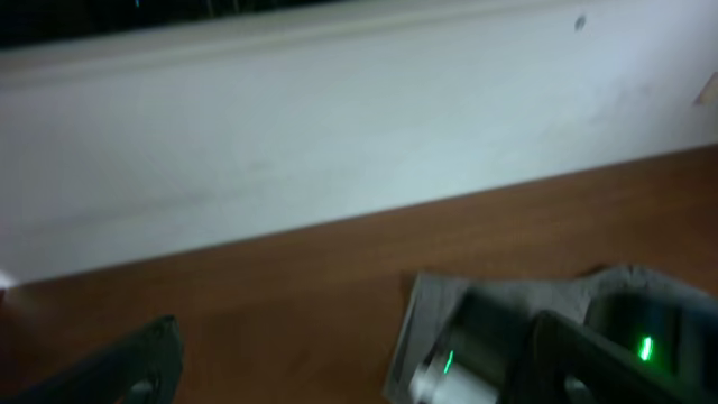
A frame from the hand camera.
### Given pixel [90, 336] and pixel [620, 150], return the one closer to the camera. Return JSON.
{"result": "pixel [90, 336]"}

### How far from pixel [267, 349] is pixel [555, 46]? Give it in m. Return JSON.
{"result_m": 0.672}

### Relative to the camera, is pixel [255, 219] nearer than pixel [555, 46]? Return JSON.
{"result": false}

